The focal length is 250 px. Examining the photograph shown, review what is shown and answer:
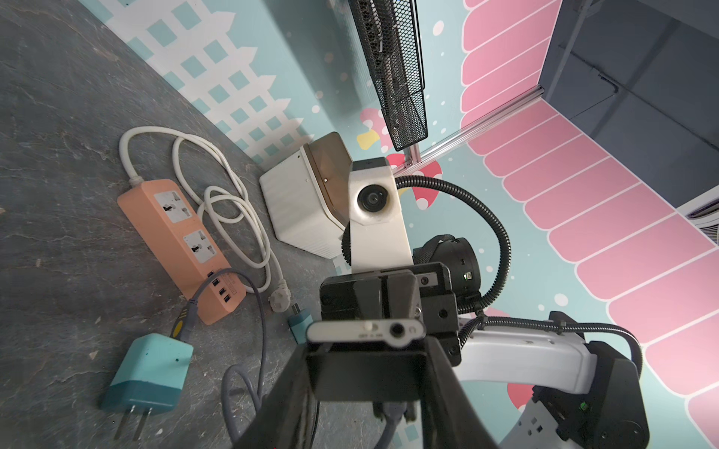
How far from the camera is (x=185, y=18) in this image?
41.8 centimetres

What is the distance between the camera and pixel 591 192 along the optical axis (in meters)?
0.742

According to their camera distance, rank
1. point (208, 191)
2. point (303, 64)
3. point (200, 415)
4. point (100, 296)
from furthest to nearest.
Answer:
point (303, 64)
point (208, 191)
point (200, 415)
point (100, 296)

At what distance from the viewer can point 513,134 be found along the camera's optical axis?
0.889m

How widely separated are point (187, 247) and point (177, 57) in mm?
382

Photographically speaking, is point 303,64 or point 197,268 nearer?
point 197,268

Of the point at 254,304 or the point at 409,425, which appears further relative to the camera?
the point at 409,425

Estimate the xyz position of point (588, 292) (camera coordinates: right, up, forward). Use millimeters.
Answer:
(590, -182, 656)

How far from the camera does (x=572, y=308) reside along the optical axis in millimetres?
653

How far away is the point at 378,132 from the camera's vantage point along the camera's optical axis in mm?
787

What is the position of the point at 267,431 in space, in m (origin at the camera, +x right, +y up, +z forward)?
(-0.023, -0.047, 0.059)

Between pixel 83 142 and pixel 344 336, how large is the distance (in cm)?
33.1

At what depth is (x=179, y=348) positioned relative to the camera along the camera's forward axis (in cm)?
20.8

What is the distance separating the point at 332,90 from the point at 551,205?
0.712 m

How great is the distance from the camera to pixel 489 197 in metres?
0.831

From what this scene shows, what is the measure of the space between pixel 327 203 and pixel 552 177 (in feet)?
2.402

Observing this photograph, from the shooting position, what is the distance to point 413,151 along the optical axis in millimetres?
882
